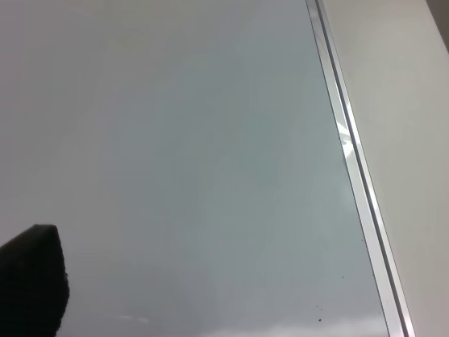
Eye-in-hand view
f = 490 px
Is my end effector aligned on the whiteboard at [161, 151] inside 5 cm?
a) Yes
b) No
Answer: b)
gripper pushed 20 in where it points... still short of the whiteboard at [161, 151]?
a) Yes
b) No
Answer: b)
